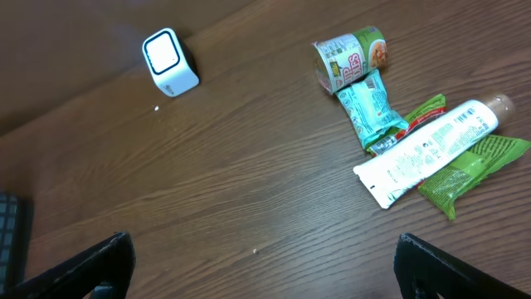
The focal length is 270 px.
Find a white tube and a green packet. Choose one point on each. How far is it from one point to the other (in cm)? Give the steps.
White tube: at (392, 173), depth ~ 38.5 cm
Green packet: at (499, 149), depth ~ 34.5 cm
Offset across the image ~ 12.5 cm
Depth offset = 38.5 - 34.5 = 4.0 cm
Distance = sqrt(offset across the image**2 + depth offset**2) = sqrt(12.5**2 + 4.0**2) = 13.1 cm
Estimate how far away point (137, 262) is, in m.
0.547
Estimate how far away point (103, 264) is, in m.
0.078
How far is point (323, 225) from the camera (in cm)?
44.1
